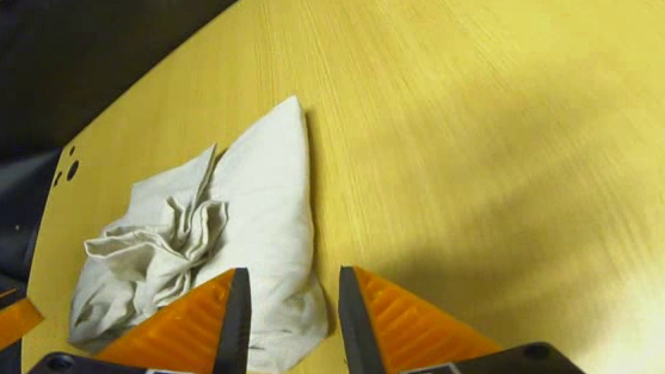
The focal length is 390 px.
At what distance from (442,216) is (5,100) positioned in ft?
2.48

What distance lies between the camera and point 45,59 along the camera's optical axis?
0.48 metres

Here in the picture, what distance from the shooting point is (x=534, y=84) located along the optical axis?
0.21 m

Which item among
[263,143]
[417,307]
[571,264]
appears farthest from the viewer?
[263,143]

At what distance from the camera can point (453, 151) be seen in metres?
0.23

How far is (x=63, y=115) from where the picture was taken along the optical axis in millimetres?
602

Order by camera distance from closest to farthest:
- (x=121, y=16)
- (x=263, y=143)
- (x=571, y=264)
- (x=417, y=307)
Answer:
(x=417, y=307) < (x=571, y=264) < (x=263, y=143) < (x=121, y=16)

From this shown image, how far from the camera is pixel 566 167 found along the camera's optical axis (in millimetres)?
184

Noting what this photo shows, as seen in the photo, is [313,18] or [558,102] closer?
[558,102]

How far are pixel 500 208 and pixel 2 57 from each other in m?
0.73

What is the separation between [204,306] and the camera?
0.12m

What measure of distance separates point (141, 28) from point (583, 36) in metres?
0.58

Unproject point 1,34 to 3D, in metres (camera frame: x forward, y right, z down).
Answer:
(0.395, -0.532, -0.247)

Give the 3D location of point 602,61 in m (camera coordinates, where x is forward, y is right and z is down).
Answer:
(0.182, 0.170, -0.074)

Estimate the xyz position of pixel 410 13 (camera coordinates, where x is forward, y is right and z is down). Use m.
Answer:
(0.291, 0.071, -0.163)

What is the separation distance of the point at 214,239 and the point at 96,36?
0.46m

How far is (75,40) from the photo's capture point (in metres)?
0.47

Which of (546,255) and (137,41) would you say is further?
(137,41)

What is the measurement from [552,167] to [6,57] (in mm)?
750

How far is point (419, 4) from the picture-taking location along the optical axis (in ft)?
0.95

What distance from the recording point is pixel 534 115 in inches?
8.03

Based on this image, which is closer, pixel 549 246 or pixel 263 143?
pixel 549 246

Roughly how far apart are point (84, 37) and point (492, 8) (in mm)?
583
